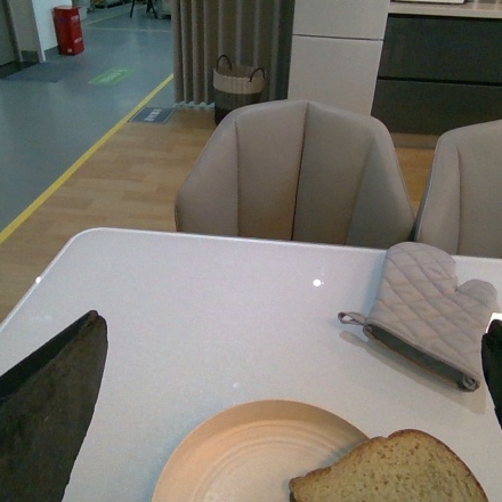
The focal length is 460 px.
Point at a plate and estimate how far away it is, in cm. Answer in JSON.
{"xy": [241, 456], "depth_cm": 44.0}
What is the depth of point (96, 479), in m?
0.430
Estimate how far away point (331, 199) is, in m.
0.903
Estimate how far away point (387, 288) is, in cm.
62.7
